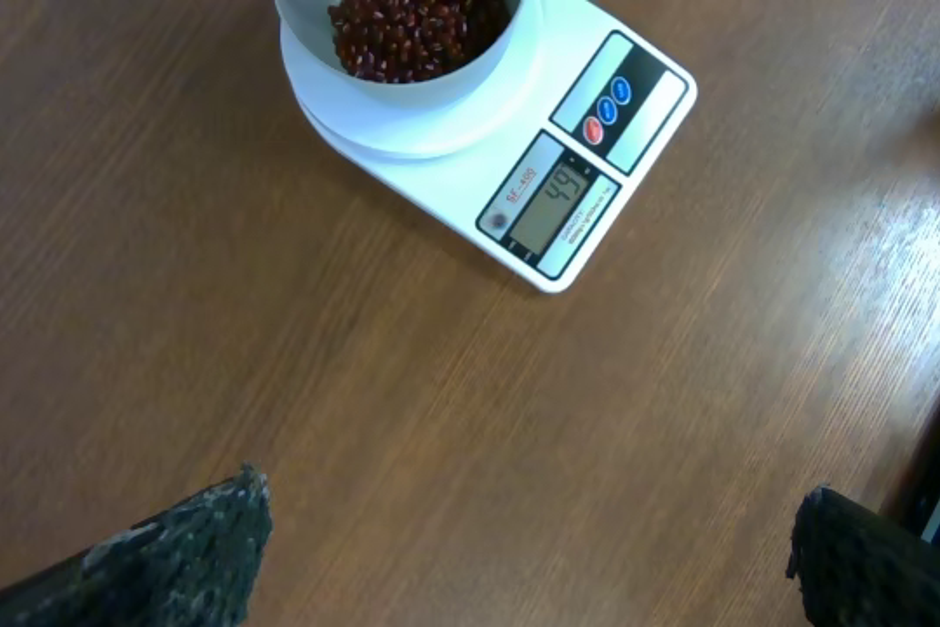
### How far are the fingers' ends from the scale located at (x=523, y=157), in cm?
Close to 25.1 centimeters.

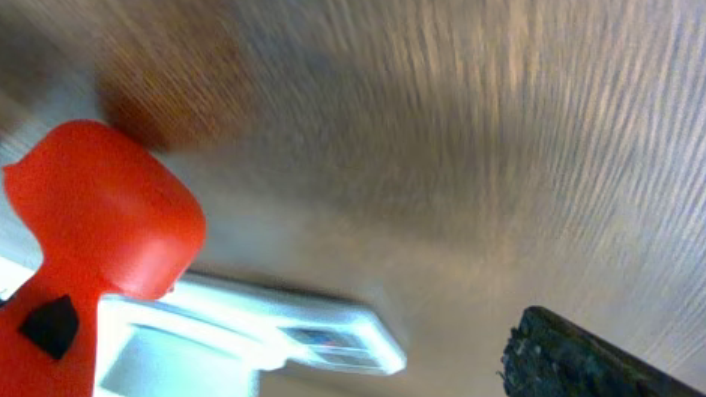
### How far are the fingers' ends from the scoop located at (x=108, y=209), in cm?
Close to 6.2 centimeters.

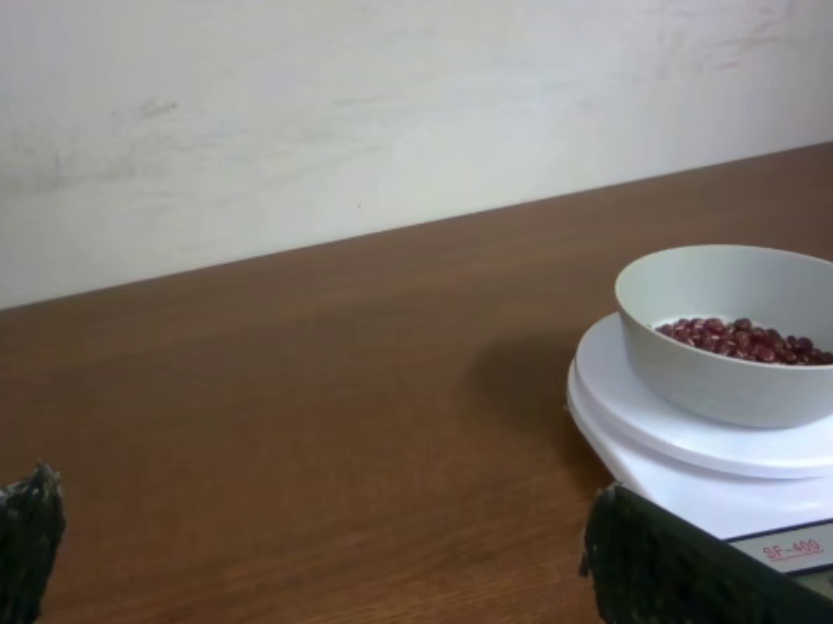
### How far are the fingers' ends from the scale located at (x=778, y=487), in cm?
Close to 26.2 centimeters.

